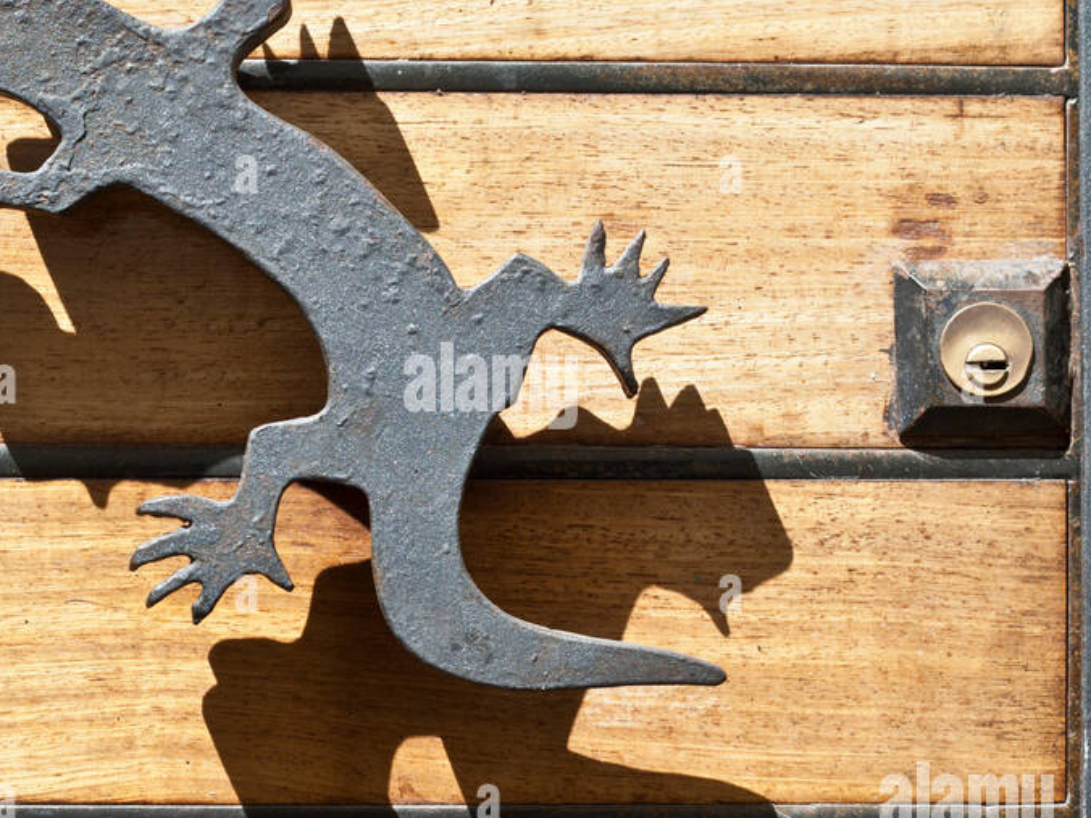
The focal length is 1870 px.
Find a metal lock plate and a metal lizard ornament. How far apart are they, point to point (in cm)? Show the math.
Metal lock plate: pixel (980, 352), depth ≈ 54.9 cm
Metal lizard ornament: pixel (315, 260), depth ≈ 51.9 cm
Gap in the image plane ≈ 19.4 cm
Depth gap = 54.9 - 51.9 = 3.0 cm
Total distance = √(gap in the image plane² + depth gap²) = √(19.4² + 3.0²) = 19.6 cm
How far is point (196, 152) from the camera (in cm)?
52.0
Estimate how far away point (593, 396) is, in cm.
55.9
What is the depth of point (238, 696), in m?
0.557
